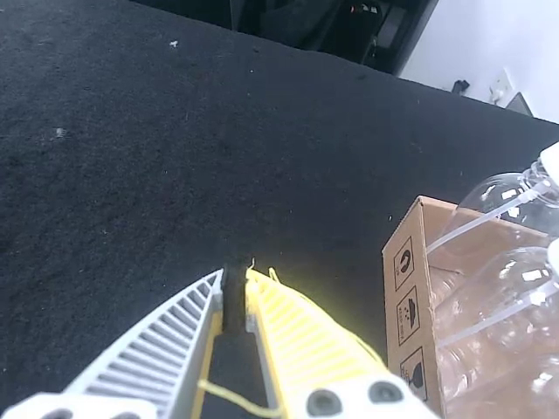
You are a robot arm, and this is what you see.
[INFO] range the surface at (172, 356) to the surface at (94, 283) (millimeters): 145
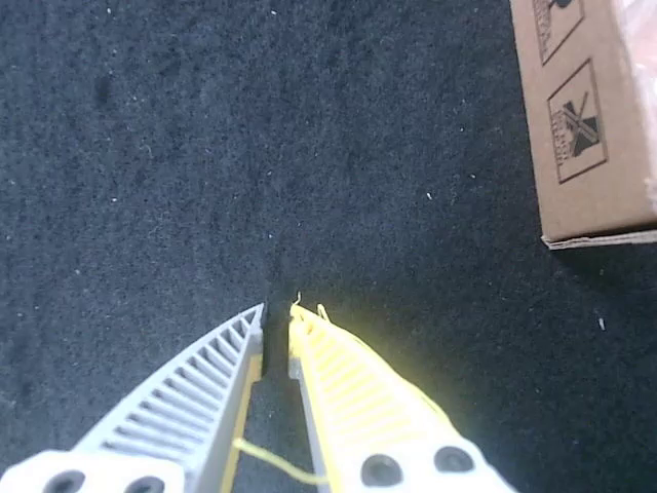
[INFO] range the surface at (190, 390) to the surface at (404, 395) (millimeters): 43
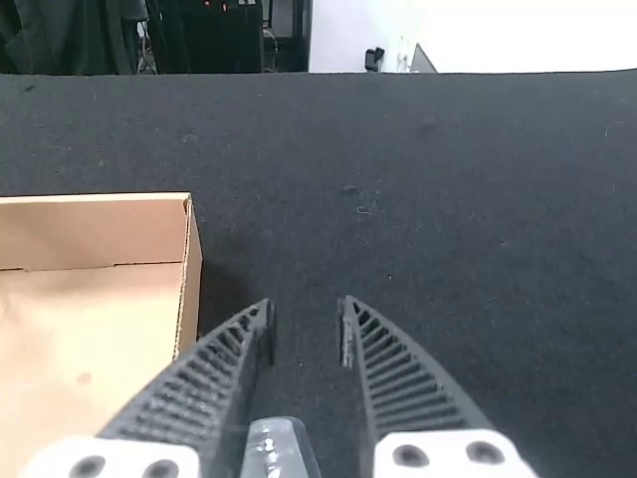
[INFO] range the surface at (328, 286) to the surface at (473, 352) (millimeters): 88
